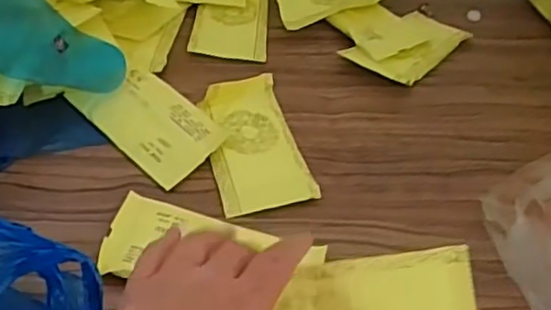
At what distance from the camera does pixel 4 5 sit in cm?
57.6

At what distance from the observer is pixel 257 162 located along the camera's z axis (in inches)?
22.75

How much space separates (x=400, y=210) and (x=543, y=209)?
13.3 centimetres

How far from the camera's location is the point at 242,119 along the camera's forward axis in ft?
2.036

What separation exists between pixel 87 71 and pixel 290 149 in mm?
208

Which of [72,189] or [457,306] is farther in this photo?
[72,189]

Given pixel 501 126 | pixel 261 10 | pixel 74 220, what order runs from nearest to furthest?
1. pixel 74 220
2. pixel 501 126
3. pixel 261 10

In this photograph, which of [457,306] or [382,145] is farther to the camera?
[382,145]

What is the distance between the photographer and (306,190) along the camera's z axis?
56.3 centimetres

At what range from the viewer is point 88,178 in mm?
558

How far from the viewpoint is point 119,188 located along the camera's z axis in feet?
1.803

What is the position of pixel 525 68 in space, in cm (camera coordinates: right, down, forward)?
(28.7, -9.9, 73.6)

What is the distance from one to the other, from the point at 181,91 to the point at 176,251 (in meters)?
0.317

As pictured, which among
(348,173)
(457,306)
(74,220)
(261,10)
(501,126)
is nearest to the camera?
(457,306)

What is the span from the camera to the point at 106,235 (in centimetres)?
50.0

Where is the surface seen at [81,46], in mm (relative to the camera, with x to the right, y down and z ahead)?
(-192, -107, 622)

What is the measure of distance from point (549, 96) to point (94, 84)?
1.580 ft

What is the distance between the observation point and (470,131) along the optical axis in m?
0.659

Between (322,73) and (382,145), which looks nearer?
(382,145)

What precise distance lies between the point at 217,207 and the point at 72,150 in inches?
6.01

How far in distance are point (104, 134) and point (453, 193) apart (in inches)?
13.00

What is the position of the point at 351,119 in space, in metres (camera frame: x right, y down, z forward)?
(0.077, -0.036, 0.650)

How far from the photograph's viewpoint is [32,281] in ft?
1.501
